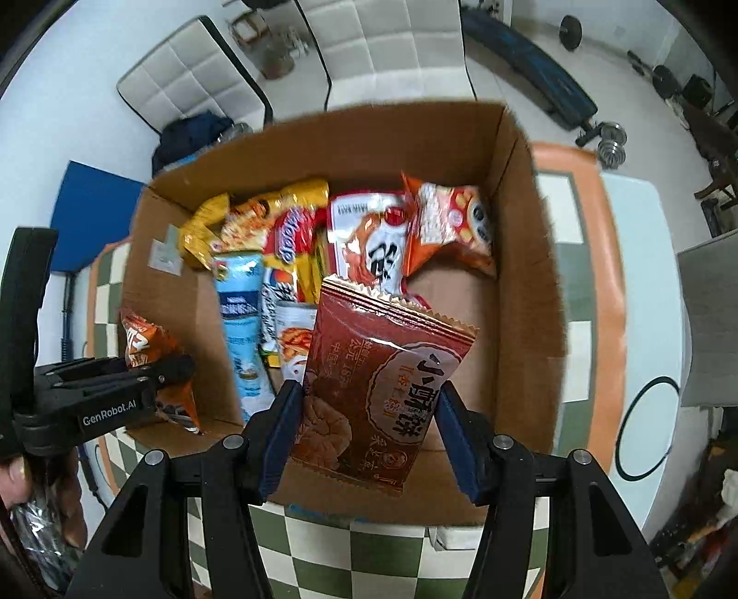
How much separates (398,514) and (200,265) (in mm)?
302

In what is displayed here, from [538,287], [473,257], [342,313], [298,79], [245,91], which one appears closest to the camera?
[342,313]

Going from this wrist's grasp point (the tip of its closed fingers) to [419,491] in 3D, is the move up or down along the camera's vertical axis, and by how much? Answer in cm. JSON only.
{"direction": "down", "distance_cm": 7.7}

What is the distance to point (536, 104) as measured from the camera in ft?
2.968

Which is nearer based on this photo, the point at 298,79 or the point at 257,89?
the point at 257,89

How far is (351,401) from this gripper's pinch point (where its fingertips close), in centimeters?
2.0

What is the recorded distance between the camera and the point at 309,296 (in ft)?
0.778

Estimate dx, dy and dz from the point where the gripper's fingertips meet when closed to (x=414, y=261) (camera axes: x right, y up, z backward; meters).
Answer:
(0.032, 0.073, -0.071)

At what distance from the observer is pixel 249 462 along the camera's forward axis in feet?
0.221

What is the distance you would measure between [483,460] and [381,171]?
230 mm

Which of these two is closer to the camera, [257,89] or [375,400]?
[375,400]

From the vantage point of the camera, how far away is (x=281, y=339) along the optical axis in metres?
0.225

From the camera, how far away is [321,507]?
0.433ft

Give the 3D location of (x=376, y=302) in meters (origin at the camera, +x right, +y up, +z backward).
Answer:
(0.003, 0.004, -0.106)

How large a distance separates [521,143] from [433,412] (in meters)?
0.158

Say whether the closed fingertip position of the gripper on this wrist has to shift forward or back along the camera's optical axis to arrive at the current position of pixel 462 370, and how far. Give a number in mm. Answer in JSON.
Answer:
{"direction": "forward", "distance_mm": 96}

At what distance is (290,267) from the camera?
22.6 cm

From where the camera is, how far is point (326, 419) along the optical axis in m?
0.114

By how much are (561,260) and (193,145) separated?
0.960 meters

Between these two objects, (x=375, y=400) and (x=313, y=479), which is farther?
(x=313, y=479)

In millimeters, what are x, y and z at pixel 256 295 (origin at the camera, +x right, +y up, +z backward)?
(-89, 14, -215)

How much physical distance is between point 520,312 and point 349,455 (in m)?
0.139

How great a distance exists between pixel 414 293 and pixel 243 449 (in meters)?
0.195

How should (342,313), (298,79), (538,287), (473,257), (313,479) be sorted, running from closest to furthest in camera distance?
(342,313) < (538,287) < (313,479) < (473,257) < (298,79)

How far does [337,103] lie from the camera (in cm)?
63.0

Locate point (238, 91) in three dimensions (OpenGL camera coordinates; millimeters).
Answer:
(-401, 683, -610)

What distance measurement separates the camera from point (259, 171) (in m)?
0.220
